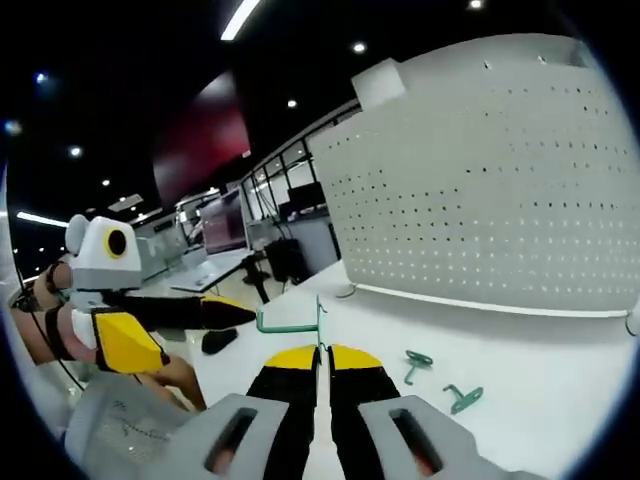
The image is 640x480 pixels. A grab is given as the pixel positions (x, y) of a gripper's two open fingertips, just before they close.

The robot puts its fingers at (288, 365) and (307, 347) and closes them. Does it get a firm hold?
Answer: Yes

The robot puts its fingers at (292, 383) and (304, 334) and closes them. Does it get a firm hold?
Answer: Yes

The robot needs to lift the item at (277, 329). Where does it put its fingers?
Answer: [[297, 370], [303, 343]]

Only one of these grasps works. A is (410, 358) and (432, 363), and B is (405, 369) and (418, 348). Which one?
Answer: B

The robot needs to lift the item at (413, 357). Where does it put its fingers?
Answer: [[411, 367], [430, 355]]

